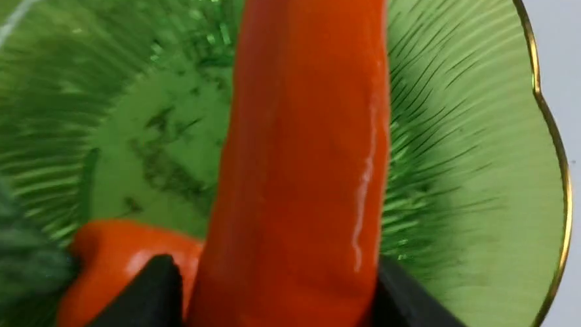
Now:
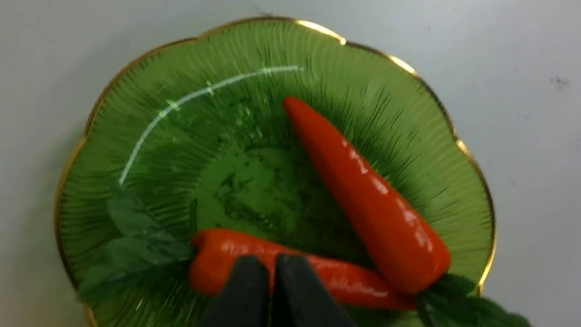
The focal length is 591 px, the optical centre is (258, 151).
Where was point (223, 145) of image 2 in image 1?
[160, 51]
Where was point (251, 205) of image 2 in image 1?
[190, 166]
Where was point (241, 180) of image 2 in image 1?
[181, 120]
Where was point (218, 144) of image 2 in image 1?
[152, 48]
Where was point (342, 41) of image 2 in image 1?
out of view
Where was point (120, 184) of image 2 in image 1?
out of view
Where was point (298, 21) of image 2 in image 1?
out of view
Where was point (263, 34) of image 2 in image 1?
out of view
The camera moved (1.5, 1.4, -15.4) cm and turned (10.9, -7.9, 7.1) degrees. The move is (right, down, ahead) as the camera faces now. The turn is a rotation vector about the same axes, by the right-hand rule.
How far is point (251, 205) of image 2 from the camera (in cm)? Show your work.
In image 1: (190, 166)
Lens distortion: small
With the camera's turn undone = (190, 166) rotated by (-10.9, 7.9, -7.1) degrees = (281, 283)
Disparity in y = 283 - 205 = 78 px
Pixels from centre = 283 - 151 = 132 px
Depth = (focal length * move down - pixels from centre * move ahead) / disparity = (591 * 1.4 - 132 * (-15.4)) / 78 = (827.4 - (-2032.8)) / 78 = 2860.2 / 78 = 36.7 cm
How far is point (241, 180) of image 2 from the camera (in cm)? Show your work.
In image 1: (181, 120)
Lens distortion: small
With the camera's turn undone = (181, 120) rotated by (-10.9, 7.9, -7.1) degrees = (266, 237)
Disparity in y = 237 - 180 = 57 px
Pixels from centre = 237 - 151 = 86 px
Depth = (focal length * move down - pixels from centre * move ahead) / disparity = (591 * 1.4 - 86 * (-15.4)) / 57 = (827.4 - (-1324.4)) / 57 = 2151.8 / 57 = 37.8 cm
